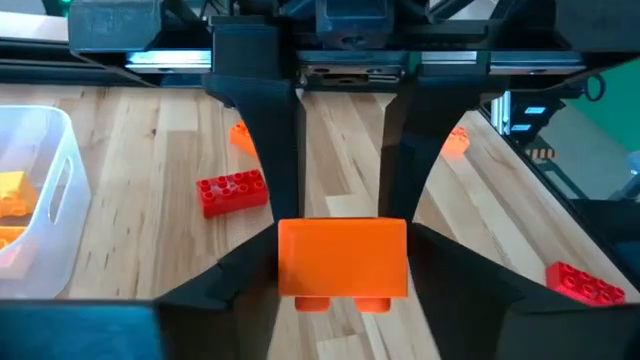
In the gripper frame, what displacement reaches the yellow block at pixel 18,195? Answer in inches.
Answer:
Left: 9.8 inches, then down: 1.6 inches, then forward: 5.4 inches.
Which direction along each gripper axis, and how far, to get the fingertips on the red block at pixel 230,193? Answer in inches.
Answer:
Left: 3.8 inches, then down: 2.2 inches, then forward: 7.2 inches.
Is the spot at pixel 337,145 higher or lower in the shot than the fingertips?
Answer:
Higher.
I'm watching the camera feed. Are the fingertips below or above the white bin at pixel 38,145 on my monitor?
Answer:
Below.
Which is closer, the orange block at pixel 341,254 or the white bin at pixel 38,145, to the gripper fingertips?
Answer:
The orange block.
